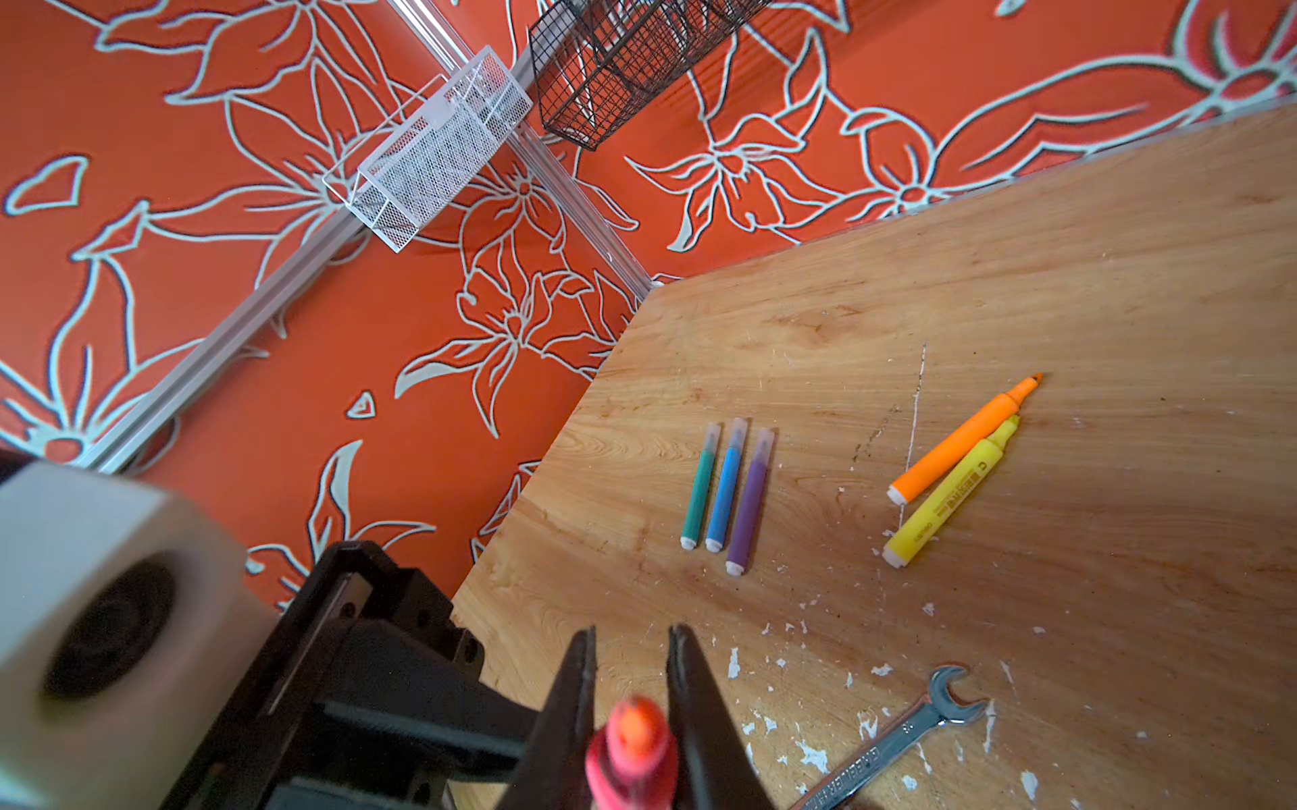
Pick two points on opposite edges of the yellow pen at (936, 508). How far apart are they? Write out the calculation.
True span ≈ 12.4 cm
Edges: (889, 562), (1019, 417)
Span in pixels = sqrt((1019 - 889)^2 + (562 - 417)^2) = 195 px
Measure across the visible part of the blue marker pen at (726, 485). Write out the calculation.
True span ≈ 13.7 cm
Edges: (712, 551), (741, 418)
Span in pixels = sqrt((741 - 712)^2 + (551 - 418)^2) = 136 px
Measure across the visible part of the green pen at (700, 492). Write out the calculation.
True span ≈ 13.7 cm
Edges: (686, 550), (717, 423)
Span in pixels = sqrt((717 - 686)^2 + (550 - 423)^2) = 131 px
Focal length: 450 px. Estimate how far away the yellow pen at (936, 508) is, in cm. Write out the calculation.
Depth = focal length * true span / span in pixels = 450 * 12.4 / 195 = 28.6 cm
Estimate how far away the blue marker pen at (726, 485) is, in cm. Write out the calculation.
Depth = focal length * true span / span in pixels = 450 * 13.7 / 136 = 45.3 cm
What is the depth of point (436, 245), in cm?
71.2
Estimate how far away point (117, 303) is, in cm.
51.4
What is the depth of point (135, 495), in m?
0.07
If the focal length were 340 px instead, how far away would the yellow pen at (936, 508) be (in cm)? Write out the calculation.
Depth = focal length * true span / span in pixels = 340 * 12.4 / 195 = 21.6 cm
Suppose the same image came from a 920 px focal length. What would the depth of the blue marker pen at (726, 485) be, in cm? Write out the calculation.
Depth = focal length * true span / span in pixels = 920 * 13.7 / 136 = 92.7 cm
